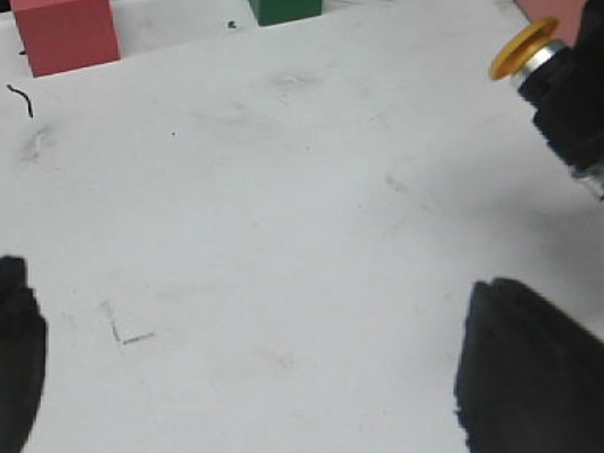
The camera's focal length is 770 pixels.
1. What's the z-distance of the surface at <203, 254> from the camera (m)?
0.434 m
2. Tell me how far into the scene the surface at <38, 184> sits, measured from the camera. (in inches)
17.9 in
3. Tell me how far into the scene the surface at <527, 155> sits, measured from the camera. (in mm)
488 mm
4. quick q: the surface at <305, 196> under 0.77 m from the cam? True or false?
True
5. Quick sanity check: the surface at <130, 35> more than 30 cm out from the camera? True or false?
True
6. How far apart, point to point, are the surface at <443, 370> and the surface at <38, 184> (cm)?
25.3 cm
